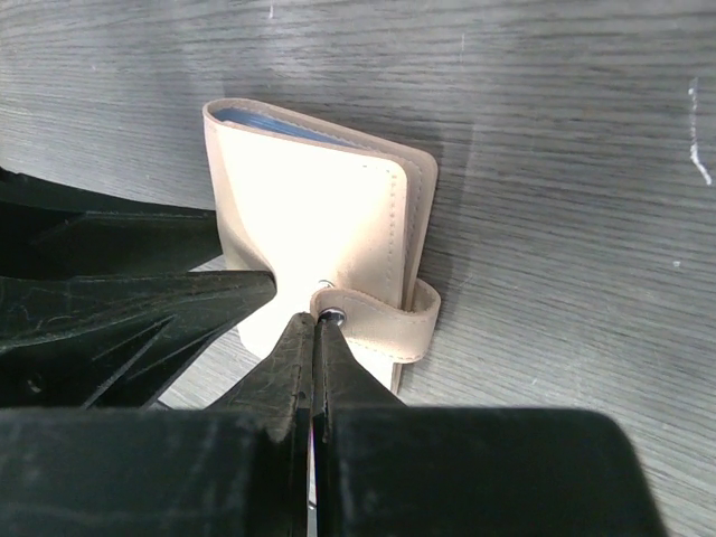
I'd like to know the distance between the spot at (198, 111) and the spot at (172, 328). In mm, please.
79 mm
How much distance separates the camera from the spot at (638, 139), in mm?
102 mm
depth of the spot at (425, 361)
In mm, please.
172 mm
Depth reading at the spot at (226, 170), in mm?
148 mm
